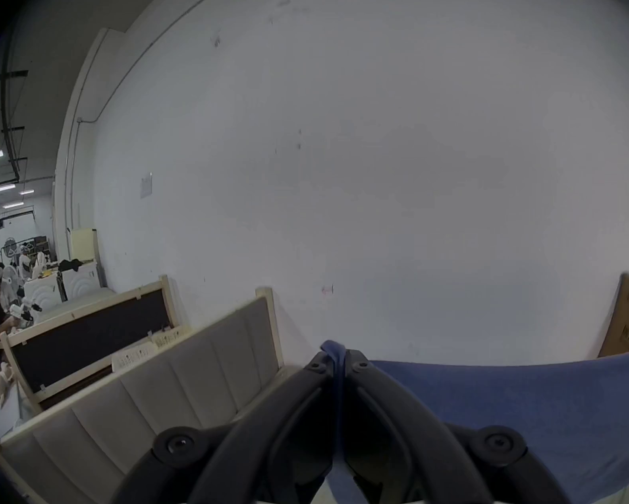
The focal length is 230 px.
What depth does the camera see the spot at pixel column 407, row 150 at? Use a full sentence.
The distance between the lens and the spot at pixel column 407, row 150 is 63.0cm.
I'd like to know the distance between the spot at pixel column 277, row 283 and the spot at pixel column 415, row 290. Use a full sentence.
As the crow flies, the spot at pixel column 277, row 283 to the spot at pixel column 415, row 290 is 54.8cm.
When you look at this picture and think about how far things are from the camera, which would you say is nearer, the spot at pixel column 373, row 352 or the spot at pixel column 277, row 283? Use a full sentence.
In the comparison between the spot at pixel column 373, row 352 and the spot at pixel column 277, row 283, the closer to the camera is the spot at pixel column 373, row 352.
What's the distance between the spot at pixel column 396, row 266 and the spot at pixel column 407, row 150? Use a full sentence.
The spot at pixel column 396, row 266 and the spot at pixel column 407, row 150 sit about 38.3cm from each other.
